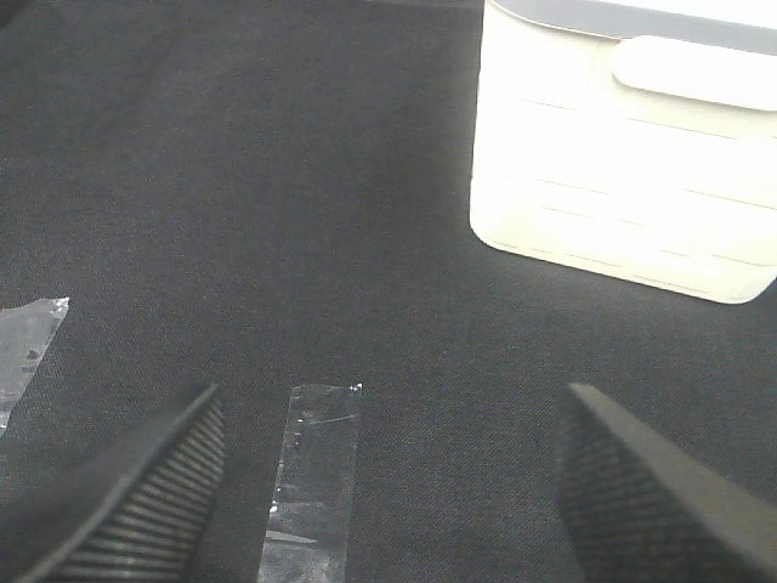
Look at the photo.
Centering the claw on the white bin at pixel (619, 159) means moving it 137 millimetres right and 7 millimetres up.
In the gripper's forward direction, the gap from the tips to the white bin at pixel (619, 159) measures 244 millimetres.
